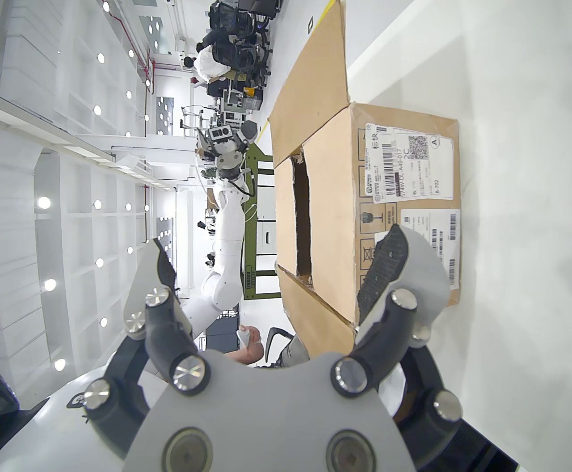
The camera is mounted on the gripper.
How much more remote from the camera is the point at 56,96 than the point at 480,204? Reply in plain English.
The point at 56,96 is farther by 3.39 metres.

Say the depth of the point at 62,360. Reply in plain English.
About 3.95 metres.

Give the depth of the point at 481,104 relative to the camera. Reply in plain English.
0.22 metres.

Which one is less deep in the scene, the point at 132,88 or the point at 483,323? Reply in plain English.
That would be the point at 483,323.

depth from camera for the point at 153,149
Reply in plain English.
It's 5.33 metres away.

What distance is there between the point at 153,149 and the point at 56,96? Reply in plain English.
roughly 2.03 metres

